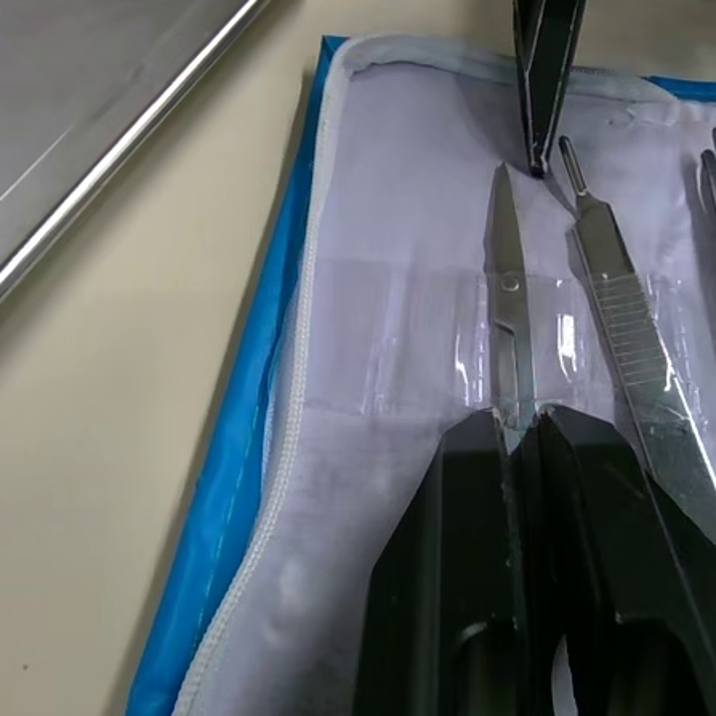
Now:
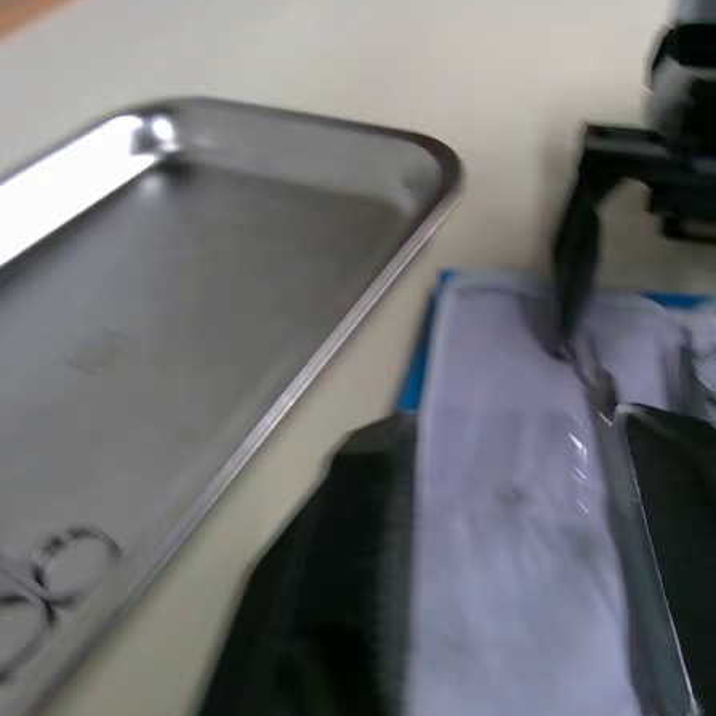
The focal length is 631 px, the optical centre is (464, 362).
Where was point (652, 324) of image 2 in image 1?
[661, 121]
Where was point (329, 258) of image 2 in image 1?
[136, 19]
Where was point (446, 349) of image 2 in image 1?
[339, 161]
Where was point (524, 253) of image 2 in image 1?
[456, 12]
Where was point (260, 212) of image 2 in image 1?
out of view
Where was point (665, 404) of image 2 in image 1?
[698, 243]
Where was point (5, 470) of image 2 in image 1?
out of view
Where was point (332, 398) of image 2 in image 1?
[147, 248]
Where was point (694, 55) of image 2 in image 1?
out of view
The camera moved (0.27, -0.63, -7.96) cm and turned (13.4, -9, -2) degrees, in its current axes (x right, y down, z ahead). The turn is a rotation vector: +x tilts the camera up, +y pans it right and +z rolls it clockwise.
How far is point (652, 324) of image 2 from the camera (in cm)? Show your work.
Match in image 1: (661, 121)
Lens distortion: small
With the camera's turn undone = (661, 121) rotated by (-13.4, 9, 2) degrees = (767, 278)
Parallax in x = 767 − 652 = 115 px
Pixels from centre = 767 − 464 = 303 px
Depth = (focal length × move right − pixels from centre × move ahead) / parallax = (631 × 0.27 − 303 × (-7.96)) / 115 = (170.37 − (-2411.88)) / 115 = 2582.25 / 115 = 22.5 cm
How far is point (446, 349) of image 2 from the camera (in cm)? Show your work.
Match in image 1: (339, 161)
Lens distortion: small
With the camera's turn undone = (339, 161) rotated by (-13.4, 9, 2) degrees = (447, 315)
Parallax in y = 315 − 349 = -34 px
Pixels from centre = 315 − 362 = -47 px
Depth = (focal length × move down − pixels from centre × move ahead) / parallax = (631 × (-0.63) − (-47) × (-7.96)) / (-34) = (-397.53 − 374.12) / (-34) = -771.65 / (-34) = 22.7 cm
